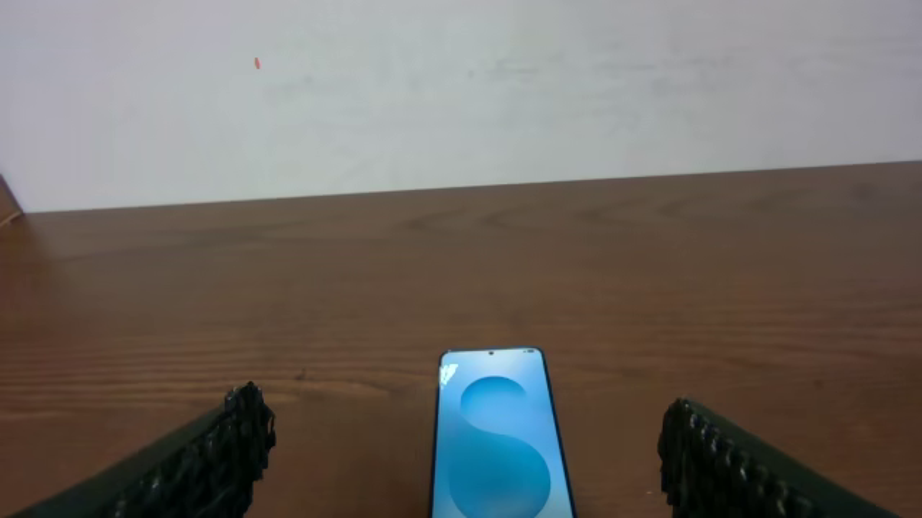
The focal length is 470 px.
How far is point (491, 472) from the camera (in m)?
0.26
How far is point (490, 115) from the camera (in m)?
0.57
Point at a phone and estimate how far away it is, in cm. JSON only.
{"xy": [500, 479], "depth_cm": 25.2}
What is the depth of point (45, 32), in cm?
49.8
